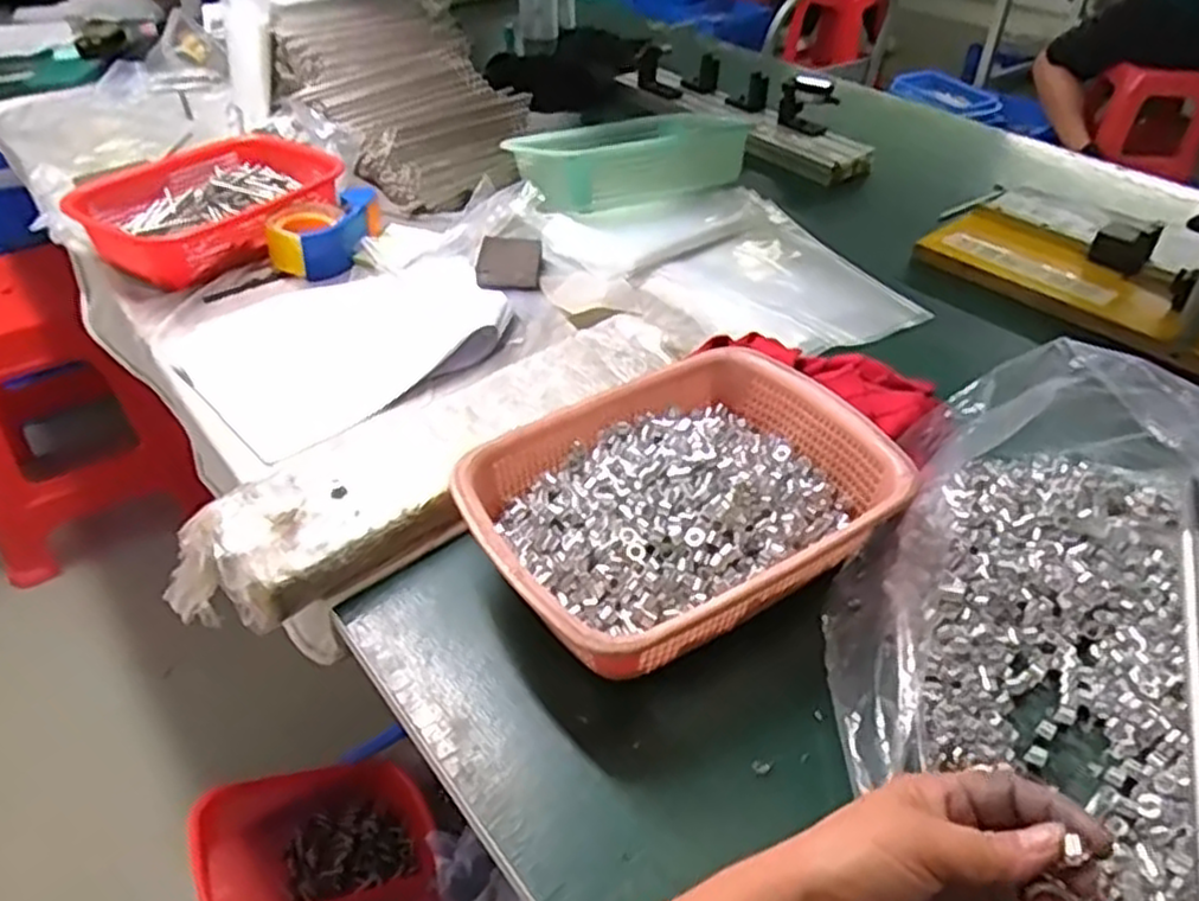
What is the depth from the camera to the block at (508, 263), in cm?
94.8
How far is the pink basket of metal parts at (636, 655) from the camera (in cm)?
61.8
